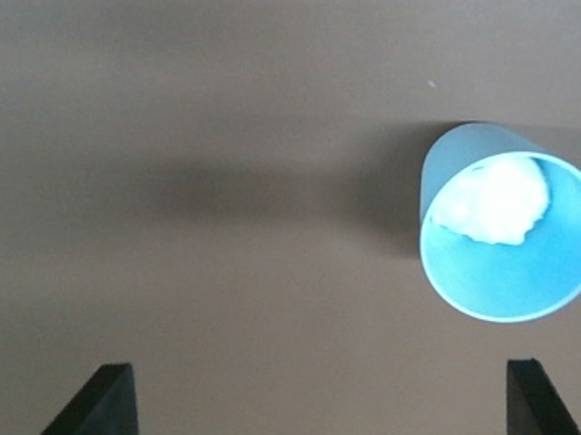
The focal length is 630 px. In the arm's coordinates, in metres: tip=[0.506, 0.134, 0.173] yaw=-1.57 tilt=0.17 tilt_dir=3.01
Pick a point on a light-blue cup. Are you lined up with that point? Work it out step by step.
Light-blue cup: pixel (496, 282)
Where the gripper would land: (347, 160)
Error right in the picture ≈ 0.070 m
Error up in the picture ≈ -0.043 m
Picture right, in the arm's axes = (cos(yaw), sin(yaw)) = (cos(-1.57), sin(-1.57)) = (0.001, -1.000)
Picture up, in the arm's axes = (-sin(yaw), cos(yaw)) = (1.000, 0.001)
Move = error right × picture right + error up × picture up = 0.070 × (0.001, -1.000) + (-0.043) × (1.000, 0.001) = (-0.043, -0.070) m
New position = tip + move = (0.506, 0.134) + (-0.043, -0.070) = (0.463, 0.064) m
Length of the move = √((-0.043)² + (-0.070)²) = 0.082 m
Lined up (within 0.02 m)? 0.082 ≥ 0.02, so no
